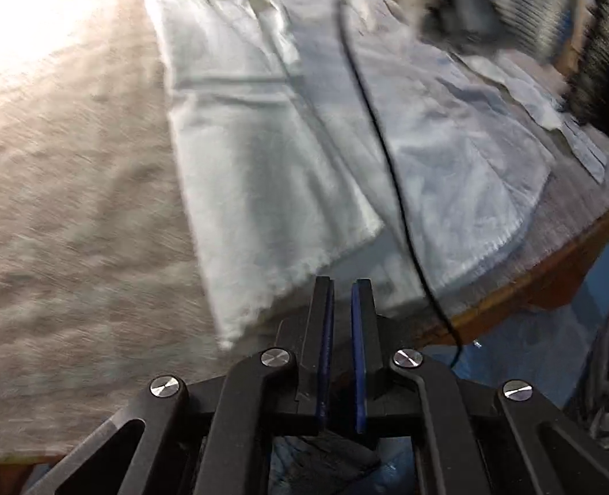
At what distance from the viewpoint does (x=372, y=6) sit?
0.381 metres

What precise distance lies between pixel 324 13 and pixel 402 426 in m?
0.428

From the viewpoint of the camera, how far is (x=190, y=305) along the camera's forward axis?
17.0 centimetres

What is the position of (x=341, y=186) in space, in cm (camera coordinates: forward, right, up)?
(21.4, 2.2, 3.7)

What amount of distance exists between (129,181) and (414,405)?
0.643 ft

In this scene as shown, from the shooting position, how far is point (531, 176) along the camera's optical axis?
288 mm

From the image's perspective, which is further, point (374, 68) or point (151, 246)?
point (374, 68)

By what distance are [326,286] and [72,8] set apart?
17.22 inches

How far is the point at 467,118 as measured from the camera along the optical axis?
0.303 m

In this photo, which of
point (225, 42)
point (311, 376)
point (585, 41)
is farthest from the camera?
point (225, 42)

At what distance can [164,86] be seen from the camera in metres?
0.241

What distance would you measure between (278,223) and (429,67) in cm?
28.4

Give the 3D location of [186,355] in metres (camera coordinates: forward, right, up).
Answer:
(0.157, -0.057, -0.052)

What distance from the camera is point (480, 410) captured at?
0.067 meters

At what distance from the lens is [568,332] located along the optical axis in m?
0.647

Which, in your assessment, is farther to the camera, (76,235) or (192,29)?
(192,29)

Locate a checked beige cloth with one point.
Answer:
(24,181)

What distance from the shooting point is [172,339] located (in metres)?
0.159
